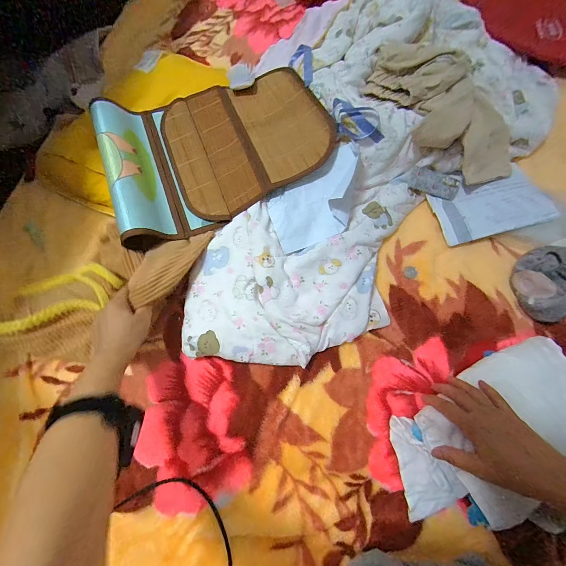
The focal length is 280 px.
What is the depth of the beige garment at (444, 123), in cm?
53.3
